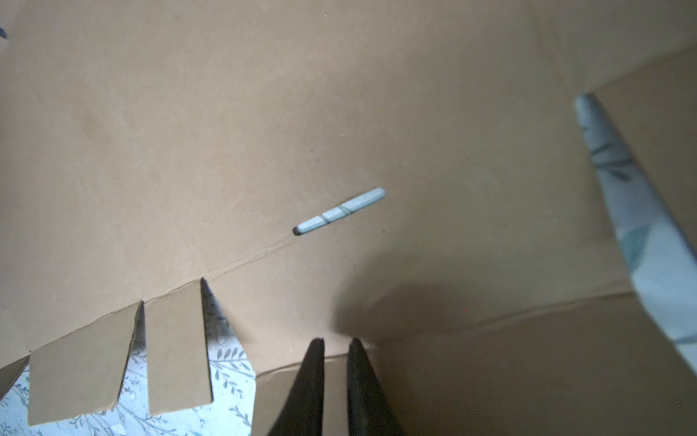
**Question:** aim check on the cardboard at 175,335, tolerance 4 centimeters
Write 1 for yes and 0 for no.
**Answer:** 0

